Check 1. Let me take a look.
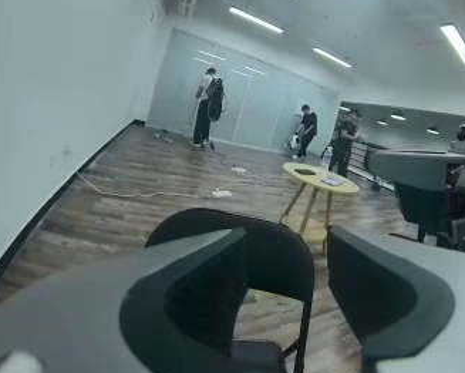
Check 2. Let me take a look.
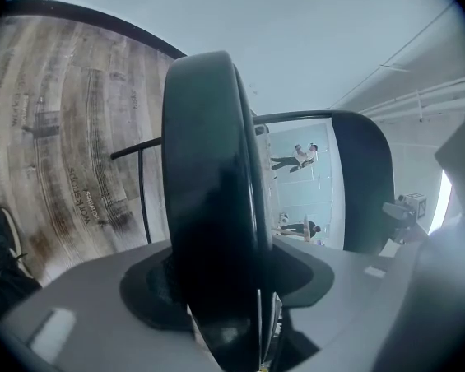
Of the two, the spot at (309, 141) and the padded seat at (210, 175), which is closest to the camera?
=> The padded seat at (210, 175) is in front.
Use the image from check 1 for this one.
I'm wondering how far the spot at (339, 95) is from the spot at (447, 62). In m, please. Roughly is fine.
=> Roughly 2.9 meters.
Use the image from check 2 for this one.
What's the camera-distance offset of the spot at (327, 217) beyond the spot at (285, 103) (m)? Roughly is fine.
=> Depth difference is 2.2 meters.
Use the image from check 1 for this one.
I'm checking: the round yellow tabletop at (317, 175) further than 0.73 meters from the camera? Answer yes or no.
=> Yes
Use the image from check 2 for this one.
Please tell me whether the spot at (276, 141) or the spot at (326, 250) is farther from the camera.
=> Farther: the spot at (276, 141)
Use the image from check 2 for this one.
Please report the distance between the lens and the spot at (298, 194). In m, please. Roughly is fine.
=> Close to 4.6 meters.
